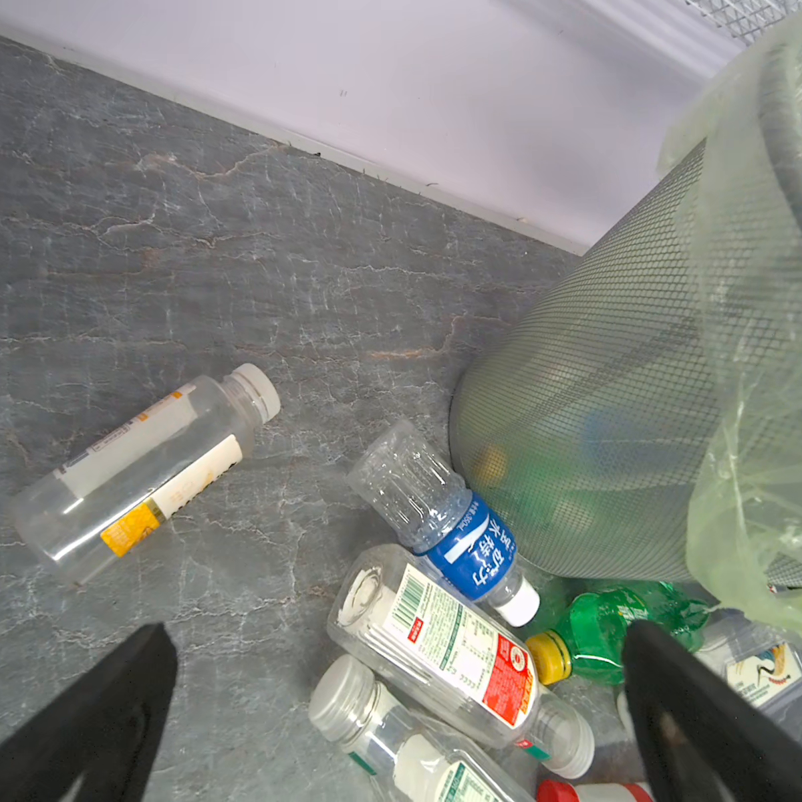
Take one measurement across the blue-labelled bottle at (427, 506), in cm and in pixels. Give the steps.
Actual span ≈ 16.6 cm
Opposite edges: (370, 445), (532, 617)
Span in pixels = sqrt((532 - 370)^2 + (617 - 445)^2) = 236 px
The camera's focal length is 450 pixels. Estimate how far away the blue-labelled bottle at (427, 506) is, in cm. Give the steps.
Distance = focal length * actual span / span in pixels = 450 * 16.6 / 236 = 31.7 cm
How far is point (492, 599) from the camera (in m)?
0.328
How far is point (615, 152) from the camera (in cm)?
49.0
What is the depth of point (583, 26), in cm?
38.5
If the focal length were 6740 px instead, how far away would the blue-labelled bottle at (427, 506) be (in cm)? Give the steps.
Distance = focal length * actual span / span in pixels = 6740 * 16.6 / 236 = 474.1 cm
